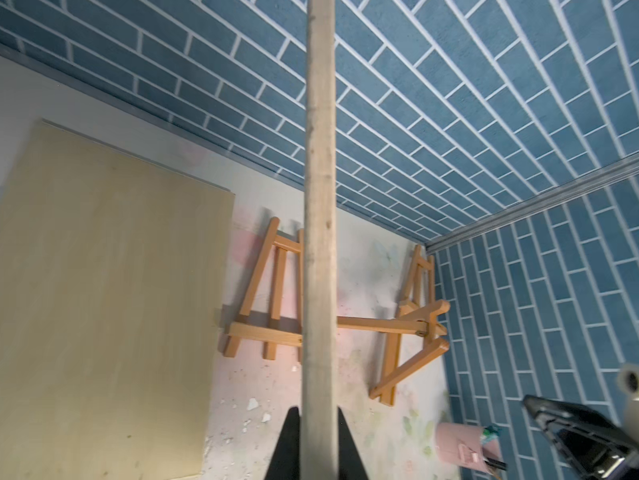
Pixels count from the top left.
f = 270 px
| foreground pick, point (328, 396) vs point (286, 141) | point (328, 396) |
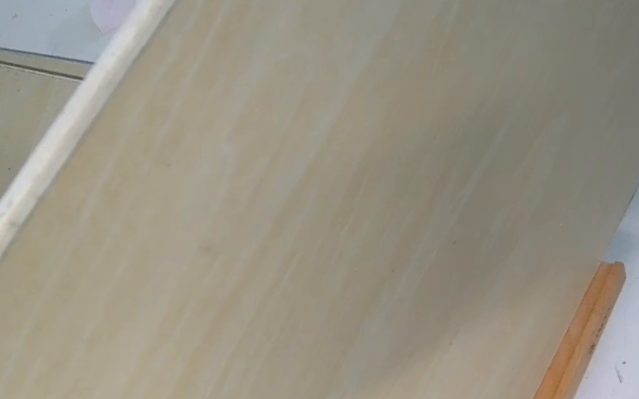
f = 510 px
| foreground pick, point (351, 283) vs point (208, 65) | point (208, 65) |
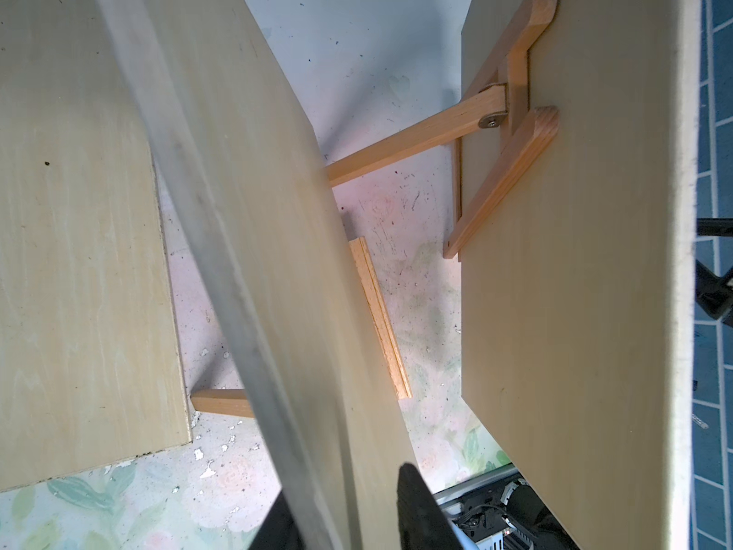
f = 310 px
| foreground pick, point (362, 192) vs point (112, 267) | point (112, 267) |
